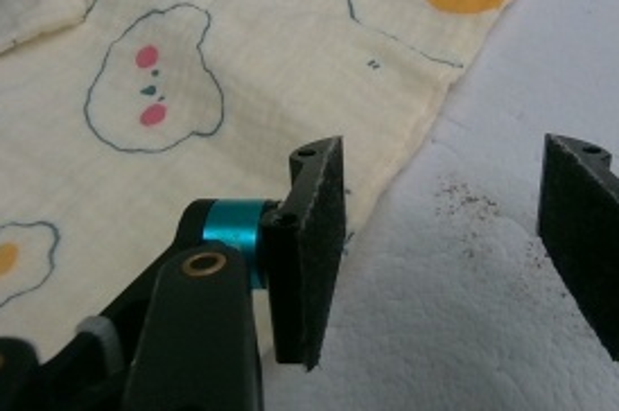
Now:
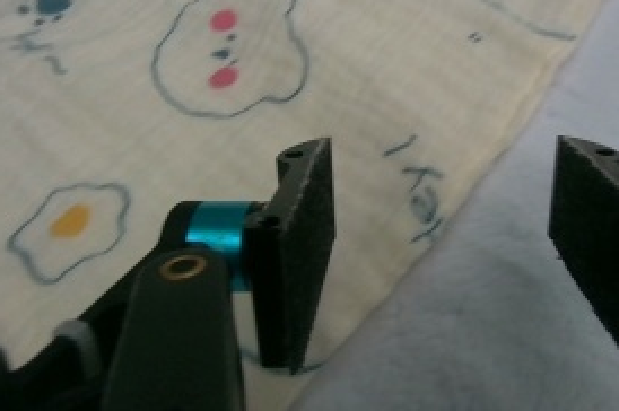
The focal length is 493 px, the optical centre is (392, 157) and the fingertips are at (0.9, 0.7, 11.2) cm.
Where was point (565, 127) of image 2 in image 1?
[448, 152]
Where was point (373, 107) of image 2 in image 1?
[283, 130]
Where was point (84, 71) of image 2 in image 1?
[16, 116]
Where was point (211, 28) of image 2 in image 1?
[136, 65]
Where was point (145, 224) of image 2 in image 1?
[77, 257]
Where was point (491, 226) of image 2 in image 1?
[400, 240]
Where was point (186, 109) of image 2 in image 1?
[117, 146]
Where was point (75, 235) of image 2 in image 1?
[3, 274]
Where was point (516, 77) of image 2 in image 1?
[411, 100]
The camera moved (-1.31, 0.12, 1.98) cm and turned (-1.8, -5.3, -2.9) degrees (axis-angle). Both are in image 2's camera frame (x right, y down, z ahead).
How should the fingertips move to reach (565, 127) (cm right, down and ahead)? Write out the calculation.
In image 1: (448, 152)
Lens distortion: small
Corrected for the turn = (448, 152) rotated by (1.8, 5.3, 2.9) degrees = (495, 140)
Parallax in x = 495 − 565 = -70 px
Pixels from centre = 495 − 392 = 103 px
Depth = (focal length × move right − pixels from centre × move ahead) / parallax = (493 × (-1.31) − 103 × 1.98) / (-70) = (-645.83 − 203.94) / (-70) = -849.77 / (-70) = 12.1 cm
Right of the camera = (x − centre x) × depth / focal length = (565 − 392) × 12.1 / 493 = 4.2 cm
Down from the camera = (y − centre y) × depth / focal length = (127 − 157) × 12.1 / 493 = -0.7 cm
Offset = (right, down, depth) − fingertips = (4.2, -0.7, 12.1) − (0.9, 0.7, 11.2) = (3.3, -1.4, 0.9) cm
If I closed now, would that point be between the fingertips? maybe
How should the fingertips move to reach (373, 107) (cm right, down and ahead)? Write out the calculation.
In image 1: (283, 130)
Lens distortion: small
Corrected for the turn = (283, 130) rotated by (1.8, 5.3, 2.9) degrees = (332, 111)
Parallax in x = 332 − 373 = -41 px
Pixels from centre = 332 − 392 = -60 px
Depth = (focal length × move right − pixels from centre × move ahead) / parallax = (493 × (-1.31) − (-60) × 1.98) / (-41) = (-645.83 − (-118.8)) / (-41) = -527.03 / (-41) = 12.9 cm
Right of the camera = (x − centre x) × depth / focal length = (373 − 392) × 12.9 / 493 = -0.5 cm
Down from the camera = (y − centre y) × depth / focal length = (107 − 157) × 12.9 / 493 = -1.3 cm
Offset = (right, down, depth) − fingertips = (-0.5, -1.3, 12.9) − (0.9, 0.7, 11.2) = (-1.4, -2.0, 1.7) cm
If I closed now, would that point be between the fingertips? no
